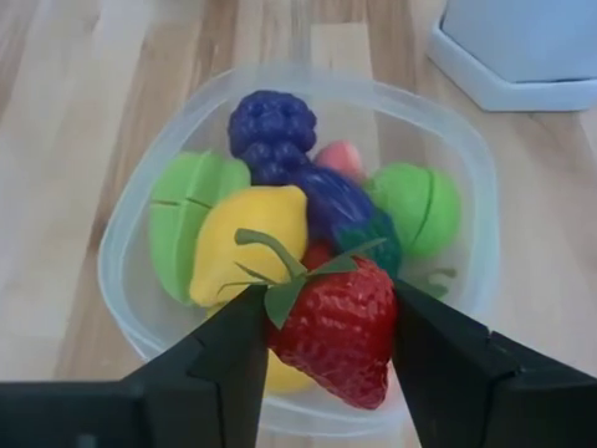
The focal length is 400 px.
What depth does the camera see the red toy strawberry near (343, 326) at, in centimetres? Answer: Approximately 8.7 centimetres.
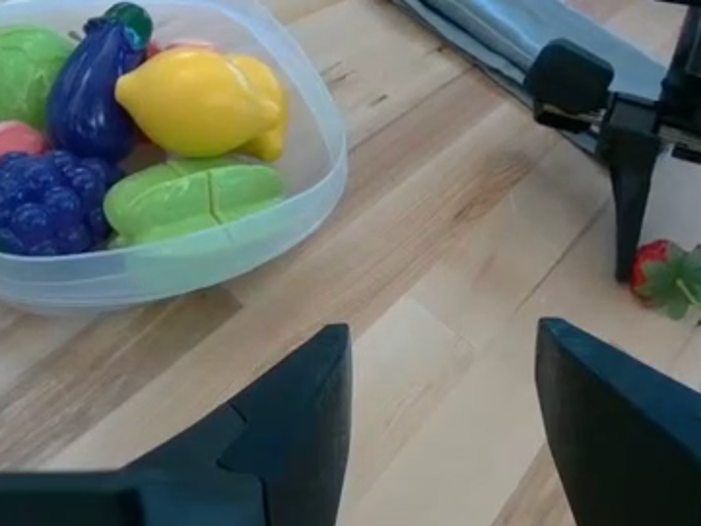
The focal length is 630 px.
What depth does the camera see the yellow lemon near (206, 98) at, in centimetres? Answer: Approximately 24.9 centimetres.
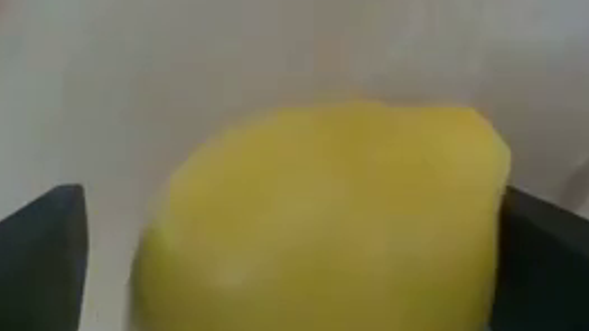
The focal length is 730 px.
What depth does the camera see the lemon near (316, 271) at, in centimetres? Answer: Approximately 8.7 centimetres.
